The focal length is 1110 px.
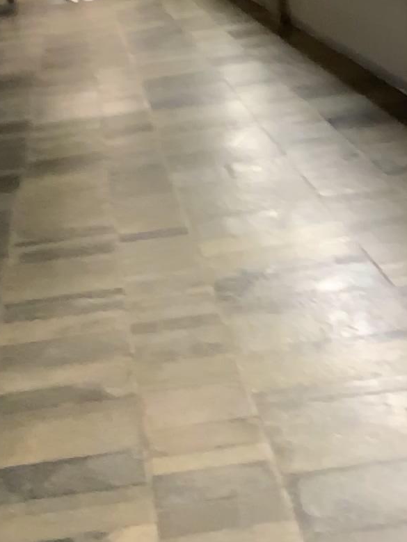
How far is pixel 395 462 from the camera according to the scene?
270 cm

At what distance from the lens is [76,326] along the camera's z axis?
3.71m

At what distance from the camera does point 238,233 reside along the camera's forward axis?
4407mm

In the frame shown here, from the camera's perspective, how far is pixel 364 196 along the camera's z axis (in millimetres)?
4682

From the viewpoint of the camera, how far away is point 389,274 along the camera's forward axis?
3824mm

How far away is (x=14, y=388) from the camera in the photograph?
330cm

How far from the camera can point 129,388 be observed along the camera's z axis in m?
3.23
